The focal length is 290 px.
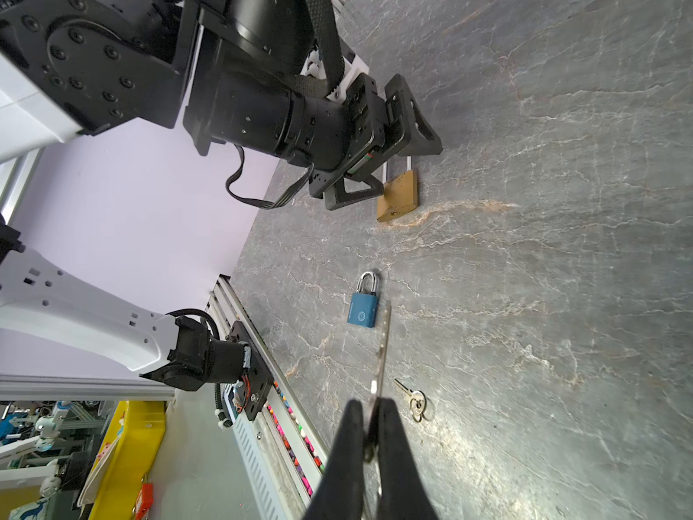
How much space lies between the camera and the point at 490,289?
244 mm

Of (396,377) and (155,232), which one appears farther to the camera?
(155,232)

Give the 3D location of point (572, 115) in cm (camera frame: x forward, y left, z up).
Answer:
(22.8, -19.0, 11.4)

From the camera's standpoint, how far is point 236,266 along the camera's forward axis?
725 millimetres

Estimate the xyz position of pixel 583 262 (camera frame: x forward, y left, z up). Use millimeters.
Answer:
(198, -171, -2)

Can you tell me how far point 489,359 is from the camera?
230 mm

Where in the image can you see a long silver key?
(382, 351)

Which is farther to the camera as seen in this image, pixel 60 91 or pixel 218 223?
pixel 218 223

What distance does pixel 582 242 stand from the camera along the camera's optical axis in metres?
0.201

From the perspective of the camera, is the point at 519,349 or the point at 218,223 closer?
the point at 519,349

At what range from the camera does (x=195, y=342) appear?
0.445 m

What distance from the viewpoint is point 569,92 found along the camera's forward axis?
236mm

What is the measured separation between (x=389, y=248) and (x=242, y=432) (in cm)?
37.0

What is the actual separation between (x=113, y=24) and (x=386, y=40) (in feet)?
1.503

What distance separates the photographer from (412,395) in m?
0.274

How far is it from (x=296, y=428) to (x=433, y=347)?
0.232 m

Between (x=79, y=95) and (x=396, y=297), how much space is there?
28.0 cm

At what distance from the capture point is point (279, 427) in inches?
16.70
